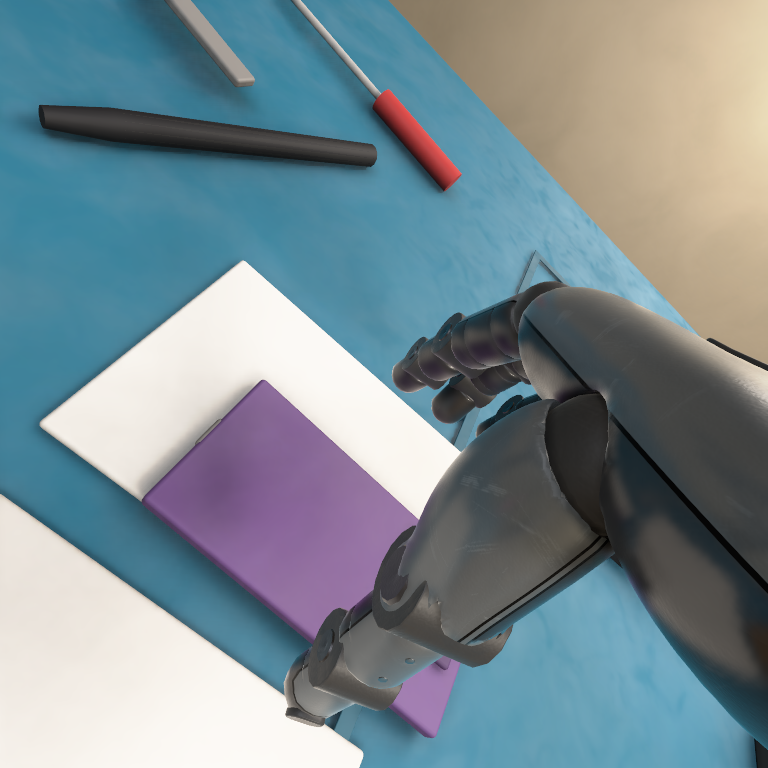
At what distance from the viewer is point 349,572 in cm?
21.8

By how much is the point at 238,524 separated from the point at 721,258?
2193mm

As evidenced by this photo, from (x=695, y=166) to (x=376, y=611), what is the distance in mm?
2095

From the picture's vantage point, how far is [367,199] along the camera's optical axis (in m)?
0.362

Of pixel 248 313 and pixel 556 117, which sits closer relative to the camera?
pixel 248 313

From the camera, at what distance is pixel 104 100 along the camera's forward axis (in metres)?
0.268

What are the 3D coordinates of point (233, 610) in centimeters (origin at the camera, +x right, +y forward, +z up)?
(-5.9, 19.6, -8.9)

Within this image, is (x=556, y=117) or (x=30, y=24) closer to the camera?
(x=30, y=24)

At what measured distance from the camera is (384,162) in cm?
39.6

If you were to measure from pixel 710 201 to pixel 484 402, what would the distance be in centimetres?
202.3

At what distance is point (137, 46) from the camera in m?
0.299

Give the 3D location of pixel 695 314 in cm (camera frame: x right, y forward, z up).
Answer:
(126.9, 204.2, 28.3)

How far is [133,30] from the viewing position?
0.303 meters

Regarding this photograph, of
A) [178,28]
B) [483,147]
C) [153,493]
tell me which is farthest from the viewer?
[483,147]

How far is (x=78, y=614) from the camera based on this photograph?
166mm

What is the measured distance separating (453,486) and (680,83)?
2.020 m

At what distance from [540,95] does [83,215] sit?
1.930 metres

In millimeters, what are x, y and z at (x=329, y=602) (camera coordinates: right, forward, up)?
(-23, 207, -90)

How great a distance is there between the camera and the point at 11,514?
0.549 ft

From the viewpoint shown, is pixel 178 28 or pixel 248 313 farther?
pixel 178 28

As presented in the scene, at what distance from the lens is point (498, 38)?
1712 millimetres

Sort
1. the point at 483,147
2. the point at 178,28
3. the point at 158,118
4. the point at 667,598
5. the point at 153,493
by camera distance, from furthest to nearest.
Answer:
the point at 483,147
the point at 178,28
the point at 158,118
the point at 153,493
the point at 667,598

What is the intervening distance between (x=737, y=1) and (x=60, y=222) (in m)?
1.957
